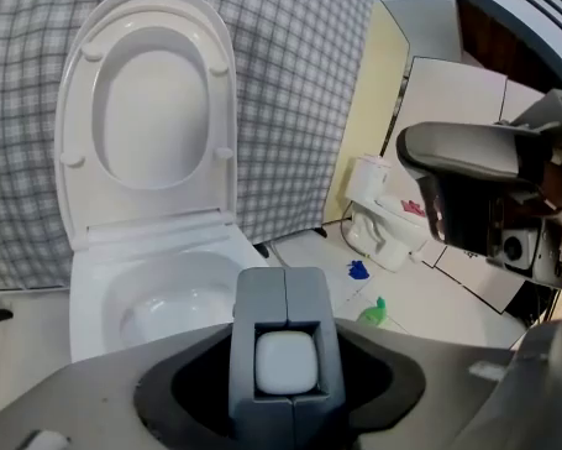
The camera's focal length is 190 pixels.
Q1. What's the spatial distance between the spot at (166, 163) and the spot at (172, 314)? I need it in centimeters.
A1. 33.0 cm

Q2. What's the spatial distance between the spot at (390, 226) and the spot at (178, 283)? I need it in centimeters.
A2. 119.0 cm

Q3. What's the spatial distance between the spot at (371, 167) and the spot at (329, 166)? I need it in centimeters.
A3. 26.8 cm

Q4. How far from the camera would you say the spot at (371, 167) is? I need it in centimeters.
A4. 109.4 cm

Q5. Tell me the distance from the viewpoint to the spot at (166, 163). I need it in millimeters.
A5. 353 mm

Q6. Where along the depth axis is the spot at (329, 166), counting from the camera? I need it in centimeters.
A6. 114.3 cm

